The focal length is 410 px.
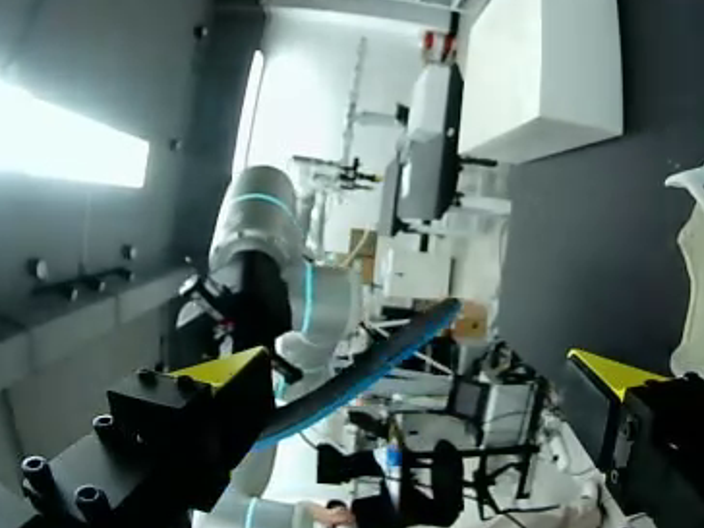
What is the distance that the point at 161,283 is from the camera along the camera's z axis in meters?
4.010

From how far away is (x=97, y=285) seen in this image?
306.0 cm

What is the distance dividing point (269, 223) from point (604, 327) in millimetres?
457

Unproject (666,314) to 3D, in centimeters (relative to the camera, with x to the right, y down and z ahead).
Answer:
(34.9, 7.0, 36.2)

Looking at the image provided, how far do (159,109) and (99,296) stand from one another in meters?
2.073

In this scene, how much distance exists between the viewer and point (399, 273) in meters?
3.927

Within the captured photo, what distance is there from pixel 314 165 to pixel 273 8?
3853mm

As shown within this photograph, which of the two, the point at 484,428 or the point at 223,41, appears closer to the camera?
the point at 484,428

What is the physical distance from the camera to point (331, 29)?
4.433 meters

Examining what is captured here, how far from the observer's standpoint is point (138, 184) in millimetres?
2289

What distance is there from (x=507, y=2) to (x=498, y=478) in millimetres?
2556

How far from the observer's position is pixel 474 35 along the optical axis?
2.448ft

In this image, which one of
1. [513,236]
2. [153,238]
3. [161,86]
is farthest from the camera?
[153,238]

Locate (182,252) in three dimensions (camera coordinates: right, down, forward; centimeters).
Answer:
(-207.8, -9.1, 471.8)

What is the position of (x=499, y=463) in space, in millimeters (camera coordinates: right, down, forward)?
(827, 1226, 2141)

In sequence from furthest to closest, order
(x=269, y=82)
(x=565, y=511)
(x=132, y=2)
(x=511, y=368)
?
1. (x=269, y=82)
2. (x=132, y=2)
3. (x=511, y=368)
4. (x=565, y=511)

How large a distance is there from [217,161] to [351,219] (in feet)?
5.760

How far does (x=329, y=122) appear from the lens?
15.027 feet

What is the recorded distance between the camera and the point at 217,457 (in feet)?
0.274

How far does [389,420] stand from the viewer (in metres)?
2.285

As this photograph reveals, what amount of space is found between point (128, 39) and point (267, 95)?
78.86 inches

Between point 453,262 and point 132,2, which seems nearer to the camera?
point 132,2
